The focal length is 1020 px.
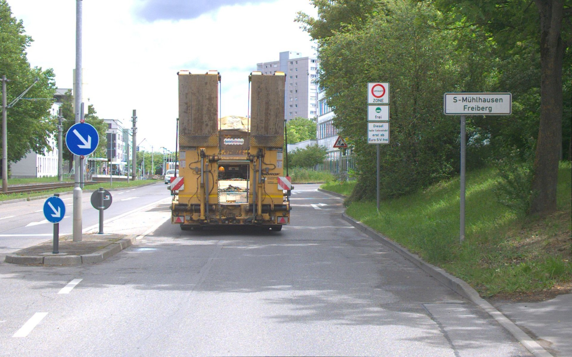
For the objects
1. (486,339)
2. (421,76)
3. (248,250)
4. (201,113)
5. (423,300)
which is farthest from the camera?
(421,76)

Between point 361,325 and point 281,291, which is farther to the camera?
point 281,291

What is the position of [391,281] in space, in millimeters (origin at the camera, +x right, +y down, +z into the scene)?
(1412, 1401, 13428)

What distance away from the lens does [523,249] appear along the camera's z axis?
14.4 meters

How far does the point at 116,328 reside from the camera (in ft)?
30.8

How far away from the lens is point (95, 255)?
15.4 m

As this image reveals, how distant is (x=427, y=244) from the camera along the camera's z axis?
17.4 metres

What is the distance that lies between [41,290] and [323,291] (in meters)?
3.37

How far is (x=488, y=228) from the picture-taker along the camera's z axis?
1790 cm

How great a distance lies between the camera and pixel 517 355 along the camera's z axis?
8273 millimetres

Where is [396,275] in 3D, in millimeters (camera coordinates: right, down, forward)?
(1570, 1394, 14287)

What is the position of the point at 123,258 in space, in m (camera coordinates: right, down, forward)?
(-2.56, 1.32, 16.25)

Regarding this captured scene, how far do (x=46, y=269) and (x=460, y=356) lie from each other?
26.2ft

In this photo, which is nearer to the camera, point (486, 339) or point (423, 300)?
point (486, 339)

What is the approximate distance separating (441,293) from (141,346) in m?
5.07

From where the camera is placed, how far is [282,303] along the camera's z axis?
1122 centimetres

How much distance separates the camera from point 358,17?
1372 inches

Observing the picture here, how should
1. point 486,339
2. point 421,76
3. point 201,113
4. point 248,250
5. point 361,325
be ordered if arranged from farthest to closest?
point 421,76
point 201,113
point 248,250
point 361,325
point 486,339

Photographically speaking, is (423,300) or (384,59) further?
(384,59)

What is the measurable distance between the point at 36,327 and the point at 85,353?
142 centimetres

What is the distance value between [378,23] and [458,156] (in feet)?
17.2

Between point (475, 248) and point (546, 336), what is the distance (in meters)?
5.74

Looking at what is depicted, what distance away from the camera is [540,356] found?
8.21 meters
